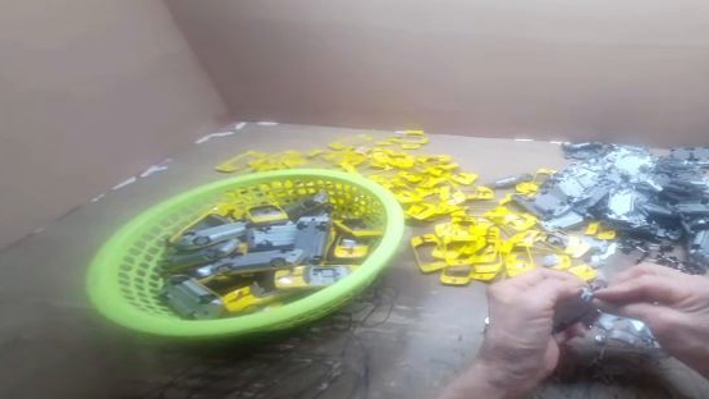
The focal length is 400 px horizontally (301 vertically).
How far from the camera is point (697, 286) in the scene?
19.5 cm

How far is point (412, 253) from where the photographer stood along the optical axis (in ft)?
1.43

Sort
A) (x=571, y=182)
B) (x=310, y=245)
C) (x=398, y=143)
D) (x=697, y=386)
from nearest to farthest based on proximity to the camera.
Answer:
(x=697, y=386) → (x=310, y=245) → (x=571, y=182) → (x=398, y=143)

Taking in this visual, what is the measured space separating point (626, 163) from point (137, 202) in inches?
24.29

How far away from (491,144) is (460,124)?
7.2cm

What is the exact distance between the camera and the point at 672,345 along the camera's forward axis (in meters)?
0.19

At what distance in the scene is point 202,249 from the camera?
0.42 m

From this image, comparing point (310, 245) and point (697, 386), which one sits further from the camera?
point (310, 245)

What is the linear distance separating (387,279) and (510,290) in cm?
16.9

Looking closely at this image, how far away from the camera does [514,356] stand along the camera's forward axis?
0.23m

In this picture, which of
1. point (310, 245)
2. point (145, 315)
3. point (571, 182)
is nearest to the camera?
point (145, 315)

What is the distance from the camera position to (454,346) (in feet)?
1.07

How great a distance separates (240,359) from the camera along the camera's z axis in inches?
14.80

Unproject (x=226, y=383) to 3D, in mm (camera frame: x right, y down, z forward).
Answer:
(-88, 185, 360)

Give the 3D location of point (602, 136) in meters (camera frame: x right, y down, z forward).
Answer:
(0.379, -0.140, 0.563)

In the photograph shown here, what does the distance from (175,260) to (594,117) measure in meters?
0.56

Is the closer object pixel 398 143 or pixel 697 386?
pixel 697 386

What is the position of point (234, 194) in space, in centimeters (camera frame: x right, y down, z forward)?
(-10.8, -0.6, 48.0)

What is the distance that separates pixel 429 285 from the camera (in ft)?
1.29

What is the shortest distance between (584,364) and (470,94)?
0.52 metres

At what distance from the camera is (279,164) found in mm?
644

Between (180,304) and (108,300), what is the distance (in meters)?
0.04
